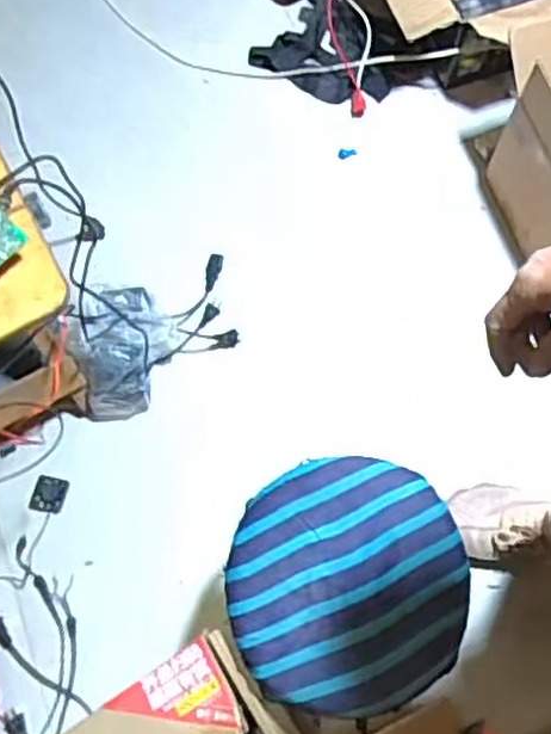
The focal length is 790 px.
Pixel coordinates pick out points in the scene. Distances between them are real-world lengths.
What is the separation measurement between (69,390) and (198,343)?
0.21m

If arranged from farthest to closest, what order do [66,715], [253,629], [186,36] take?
1. [186,36]
2. [66,715]
3. [253,629]

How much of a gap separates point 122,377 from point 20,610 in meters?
0.37

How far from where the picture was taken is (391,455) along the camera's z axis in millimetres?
1342

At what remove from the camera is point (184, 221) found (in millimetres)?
1378

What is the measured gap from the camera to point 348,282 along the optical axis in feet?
4.53

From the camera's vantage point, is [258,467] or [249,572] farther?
[258,467]

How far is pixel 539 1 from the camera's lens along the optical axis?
49.39 inches

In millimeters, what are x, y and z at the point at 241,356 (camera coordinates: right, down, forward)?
(-54, -22, 1339)

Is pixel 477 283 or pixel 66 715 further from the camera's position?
pixel 477 283

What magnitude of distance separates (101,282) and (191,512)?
1.340ft

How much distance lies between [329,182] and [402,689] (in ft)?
2.83

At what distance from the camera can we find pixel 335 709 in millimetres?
918

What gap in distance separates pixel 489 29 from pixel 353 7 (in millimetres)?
265

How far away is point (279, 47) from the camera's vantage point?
4.821 ft

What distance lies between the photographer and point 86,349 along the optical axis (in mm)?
1242

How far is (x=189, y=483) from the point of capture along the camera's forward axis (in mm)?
1329

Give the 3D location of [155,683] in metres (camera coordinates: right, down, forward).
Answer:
(-0.133, 0.357, 0.964)

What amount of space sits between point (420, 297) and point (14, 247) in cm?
77.2

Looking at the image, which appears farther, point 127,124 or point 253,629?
point 127,124

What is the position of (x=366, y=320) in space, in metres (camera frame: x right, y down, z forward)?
(0.161, -0.083, 1.359)

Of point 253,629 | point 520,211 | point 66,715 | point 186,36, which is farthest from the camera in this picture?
point 186,36

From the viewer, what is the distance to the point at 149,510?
1312 mm
